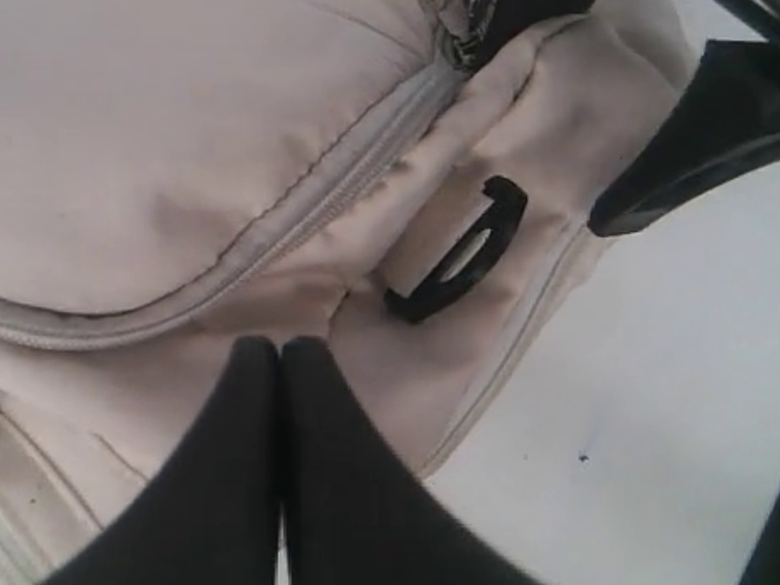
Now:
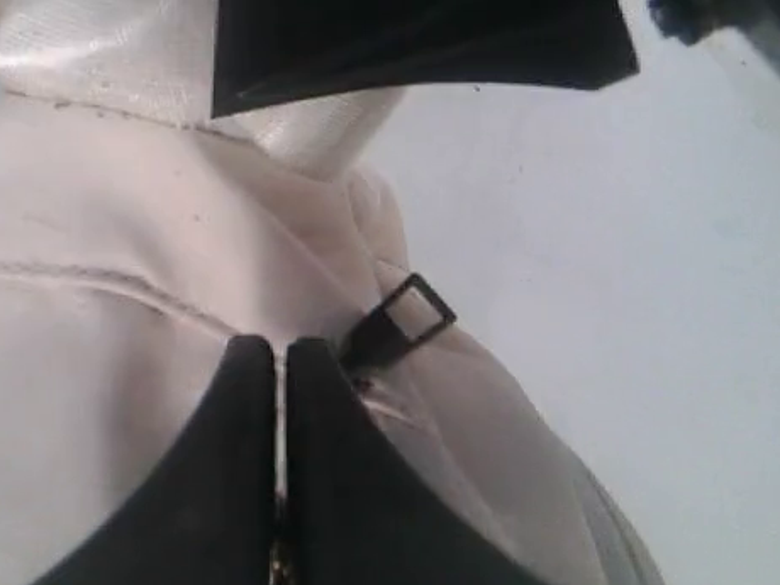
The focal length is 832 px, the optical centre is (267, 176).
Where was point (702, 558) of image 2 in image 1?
[748, 294]
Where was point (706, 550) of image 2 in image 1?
[754, 289]
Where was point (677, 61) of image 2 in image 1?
out of view
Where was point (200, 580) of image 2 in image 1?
on the gripper
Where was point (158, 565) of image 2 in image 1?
on the gripper
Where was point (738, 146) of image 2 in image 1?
out of view
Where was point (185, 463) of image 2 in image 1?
on the gripper
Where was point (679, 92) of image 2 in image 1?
out of view
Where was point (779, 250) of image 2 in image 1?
out of view
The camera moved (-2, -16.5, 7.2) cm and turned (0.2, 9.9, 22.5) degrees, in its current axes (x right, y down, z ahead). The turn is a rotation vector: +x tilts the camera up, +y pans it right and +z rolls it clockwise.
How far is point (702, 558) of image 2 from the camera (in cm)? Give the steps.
Same point in image 1: (748, 294)
Lens distortion: small
With the camera's turn undone = (748, 294) rotated by (-0.2, -9.9, -22.5) degrees = (583, 136)
Shift in y = 136 - 558 = -422 px
Pixels from centre = 136 - 176 = -40 px
Depth = (focal length * move down - pixels from centre * move ahead) / shift = (832 * (-16.5) - (-40) * 7.2) / (-422) = (-13728 - (-288)) / (-422) = -13440 / (-422) = 31.8 cm
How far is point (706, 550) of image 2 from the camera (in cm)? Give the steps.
Same point in image 1: (754, 289)
Lens distortion: small
With the camera's turn undone = (754, 289) rotated by (-0.2, -9.9, -22.5) degrees = (586, 130)
Shift in y = 130 - 550 = -420 px
Pixels from centre = 130 - 176 = -46 px
Depth = (focal length * move down - pixels from centre * move ahead) / shift = (832 * (-16.5) - (-46) * 7.2) / (-420) = (-13728 - (-331.2)) / (-420) = -13396.8 / (-420) = 31.9 cm
